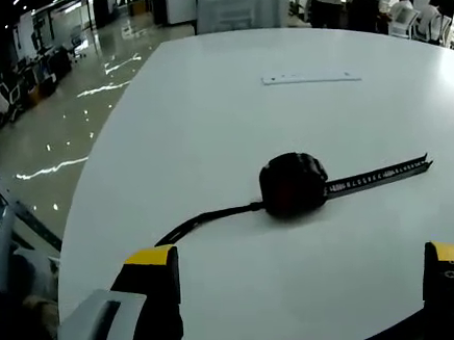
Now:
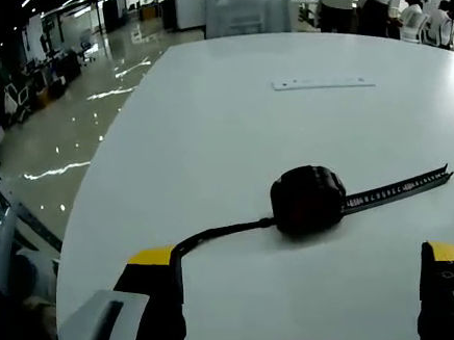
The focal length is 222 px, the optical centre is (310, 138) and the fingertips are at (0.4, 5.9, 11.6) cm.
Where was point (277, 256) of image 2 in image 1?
[267, 238]
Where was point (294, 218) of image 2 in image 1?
[281, 202]
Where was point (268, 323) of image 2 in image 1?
[259, 301]
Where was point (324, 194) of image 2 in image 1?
[308, 178]
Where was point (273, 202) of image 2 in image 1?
[261, 186]
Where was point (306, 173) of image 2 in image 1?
[291, 159]
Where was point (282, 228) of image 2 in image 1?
[271, 211]
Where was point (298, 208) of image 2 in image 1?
[284, 192]
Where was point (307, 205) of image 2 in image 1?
[293, 188]
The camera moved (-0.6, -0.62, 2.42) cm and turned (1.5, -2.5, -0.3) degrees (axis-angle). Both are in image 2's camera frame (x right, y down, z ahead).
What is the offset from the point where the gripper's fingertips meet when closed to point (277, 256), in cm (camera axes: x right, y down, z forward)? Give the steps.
Same point in image 1: (267, 238)
Lens distortion: too large to triangulate
Depth ≈ 23.8 cm
Right of the camera ≈ -3.9 cm
Down from the camera ≈ 14.1 cm
Offset = (right, down, depth) - fingertips = (-3.9, 14.1, 23.8) - (0.4, 5.9, 11.6) = (-4.3, 8.2, 12.2) cm
Would closing now pinch that exact spot? no
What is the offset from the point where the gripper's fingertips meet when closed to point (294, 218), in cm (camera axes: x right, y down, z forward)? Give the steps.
Same point in image 1: (281, 202)
Lens distortion: too large to triangulate
Depth ≈ 24.5 cm
Right of the camera ≈ -1.9 cm
Down from the camera ≈ 9.3 cm
Offset = (right, down, depth) - fingertips = (-1.9, 9.3, 24.5) - (0.4, 5.9, 11.6) = (-2.3, 3.4, 12.9) cm
Would closing now pinch that exact spot? no
